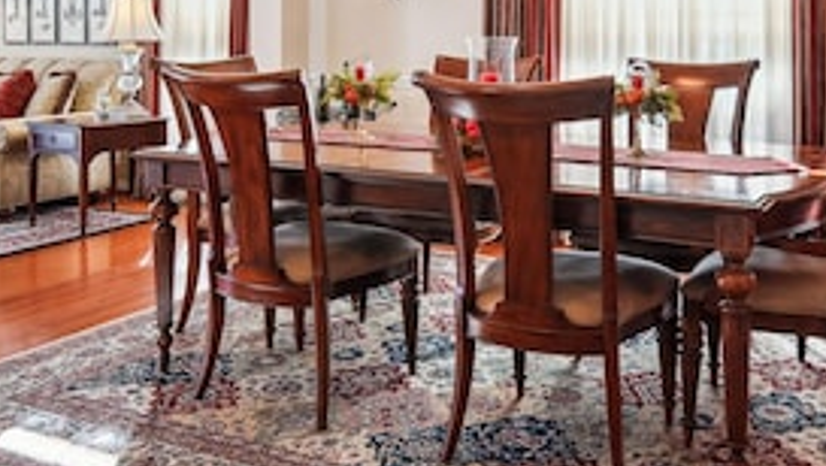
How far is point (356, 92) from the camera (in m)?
3.24
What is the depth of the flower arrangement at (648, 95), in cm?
272.9
